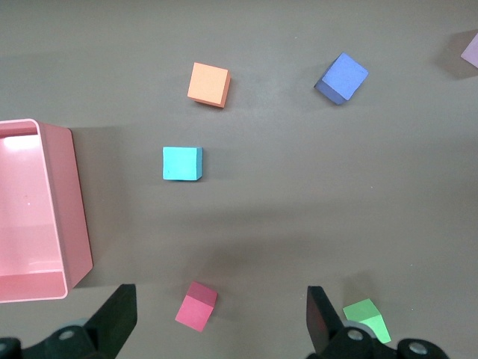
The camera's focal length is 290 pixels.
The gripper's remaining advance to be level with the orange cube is 14 inches.
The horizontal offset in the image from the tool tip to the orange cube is 2 inches to the left.
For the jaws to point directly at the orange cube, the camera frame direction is up.
